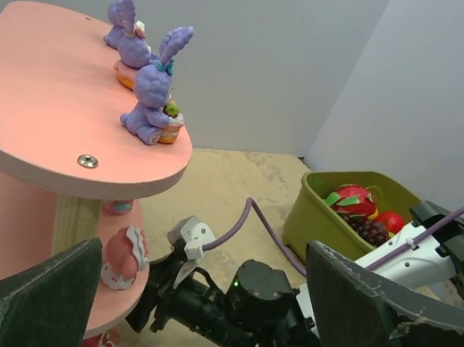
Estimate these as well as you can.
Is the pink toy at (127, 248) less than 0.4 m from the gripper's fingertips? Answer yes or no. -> yes
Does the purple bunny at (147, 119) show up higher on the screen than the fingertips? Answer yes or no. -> yes
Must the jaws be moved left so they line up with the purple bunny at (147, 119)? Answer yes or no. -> yes
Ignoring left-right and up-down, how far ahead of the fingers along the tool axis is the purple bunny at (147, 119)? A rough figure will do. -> approx. 0.14 m
